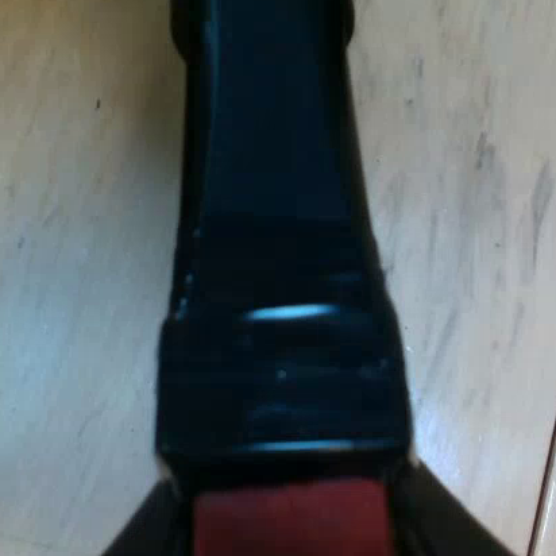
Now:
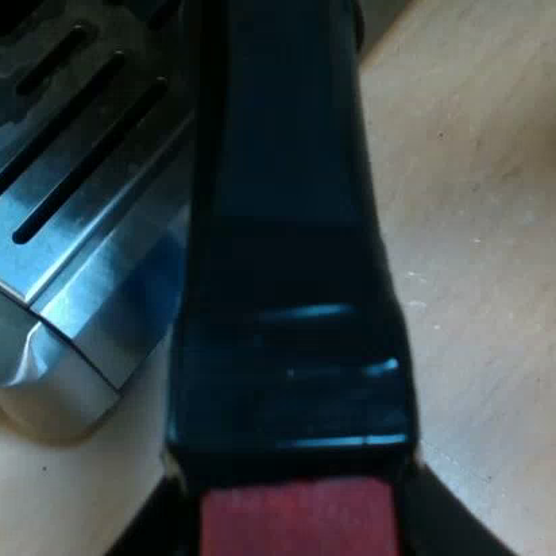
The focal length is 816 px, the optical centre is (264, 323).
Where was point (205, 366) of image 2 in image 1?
moved
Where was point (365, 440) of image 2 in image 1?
moved
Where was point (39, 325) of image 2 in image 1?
out of view
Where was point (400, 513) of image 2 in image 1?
on the gripper
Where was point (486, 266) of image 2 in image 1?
[52, 327]
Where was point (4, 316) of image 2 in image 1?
out of view
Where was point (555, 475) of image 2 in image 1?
hidden
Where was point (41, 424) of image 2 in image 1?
out of view
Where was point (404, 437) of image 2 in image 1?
on the gripper
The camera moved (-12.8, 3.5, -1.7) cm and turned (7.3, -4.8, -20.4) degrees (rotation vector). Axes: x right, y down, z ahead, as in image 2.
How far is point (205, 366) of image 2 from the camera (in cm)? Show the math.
In image 1: it moved, so can't triangulate
Depth by eye ≈ 8.4 cm
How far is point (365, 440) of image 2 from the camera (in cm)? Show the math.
In image 1: it moved, so can't triangulate
Depth by eye ≈ 8.2 cm
